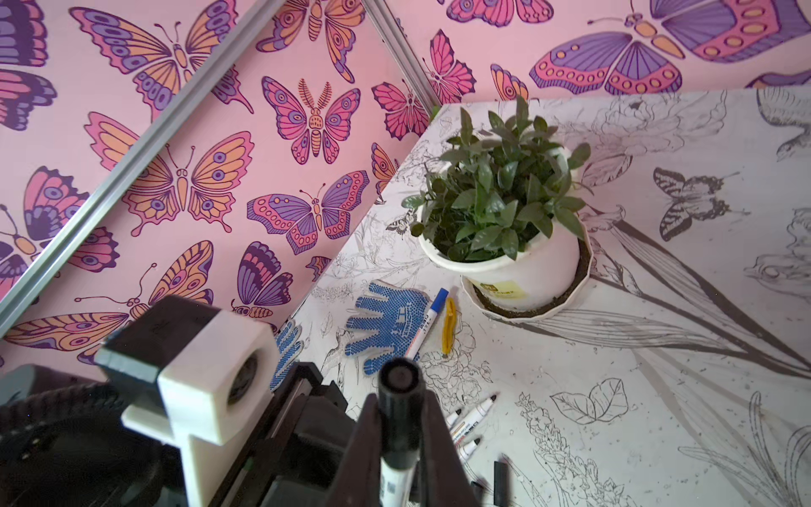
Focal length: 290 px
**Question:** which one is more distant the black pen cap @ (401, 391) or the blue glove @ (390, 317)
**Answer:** The blue glove

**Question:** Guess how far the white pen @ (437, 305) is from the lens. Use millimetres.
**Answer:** ~418 millimeters

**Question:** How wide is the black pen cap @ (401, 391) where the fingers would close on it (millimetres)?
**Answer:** ~11 millimeters

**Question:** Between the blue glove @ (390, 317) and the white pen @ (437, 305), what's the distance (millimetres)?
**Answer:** ~99 millimeters

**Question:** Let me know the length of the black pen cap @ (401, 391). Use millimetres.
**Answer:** ~33 millimeters

